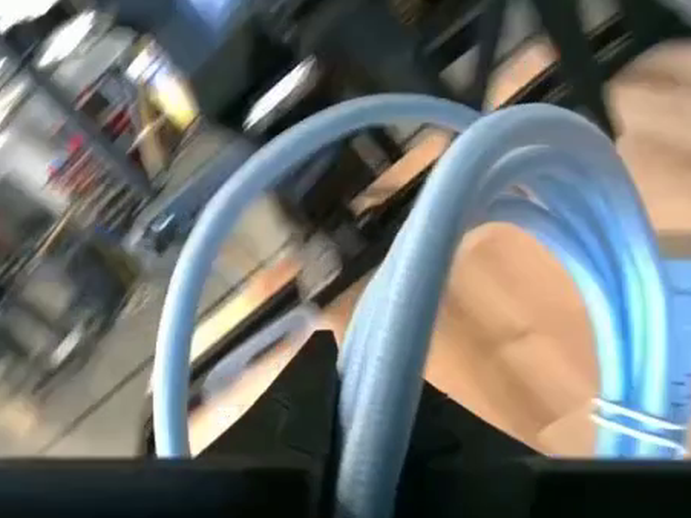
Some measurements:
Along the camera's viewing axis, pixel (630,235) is 0.138 m out.
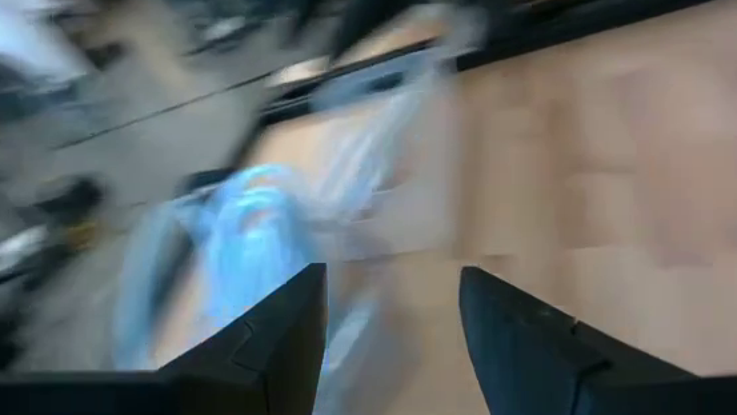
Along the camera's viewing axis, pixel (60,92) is 4.270 m out.
